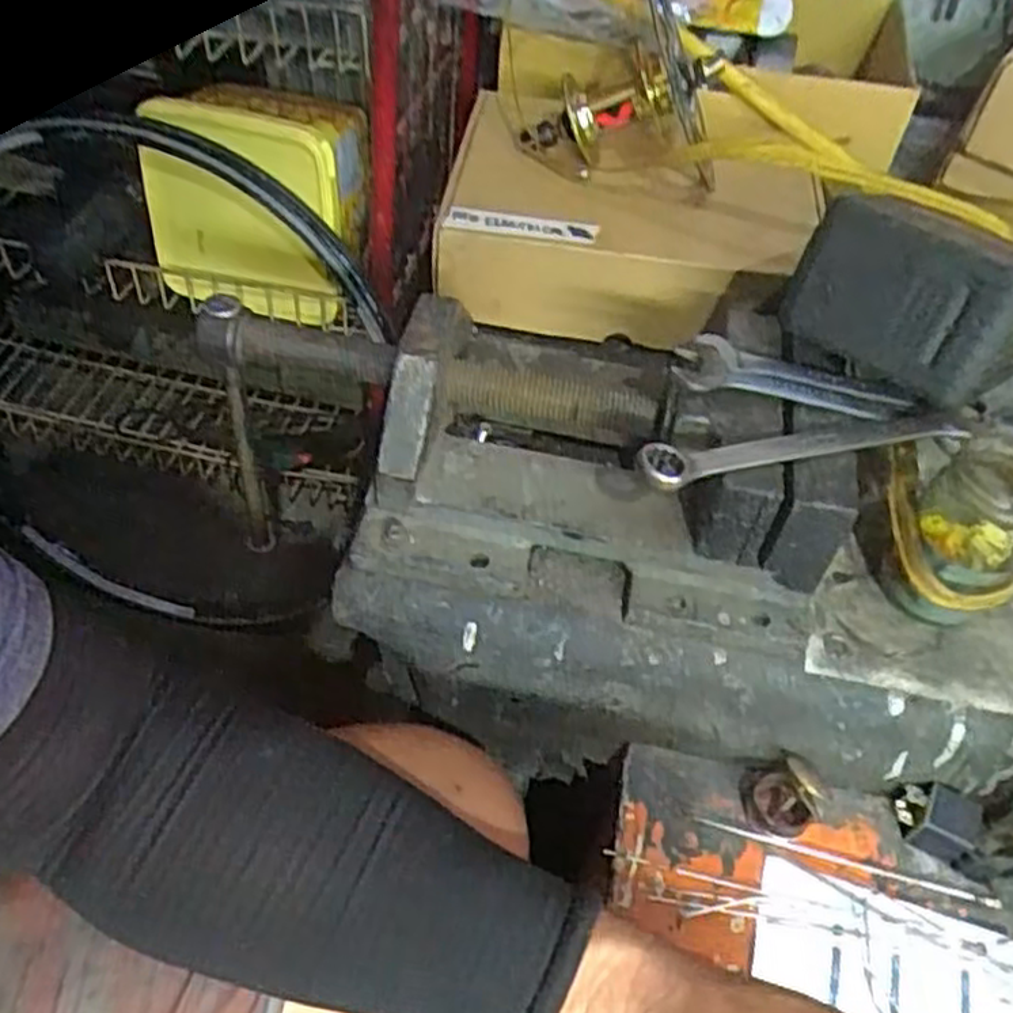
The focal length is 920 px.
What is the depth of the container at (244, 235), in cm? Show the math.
Edge pixels: (252, 88), (253, 312)
Real span across the view ≈ 21.3 cm
Span in the image = sqrt((253 - 252)^2 + (312 - 88)^2) = 224 px
Distance = focal length * real span / span in the image = 920 * 21.3 / 224 = 87.5 cm
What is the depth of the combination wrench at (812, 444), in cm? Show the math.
Edge pixels: (635, 465), (980, 429)
Real span across the view ≈ 17.9 cm
Span in the image = sqrt((980 - 635)^2 + (465 - 429)^2) = 347 px
Distance = focal length * real span / span in the image = 920 * 17.9 / 347 = 47.5 cm
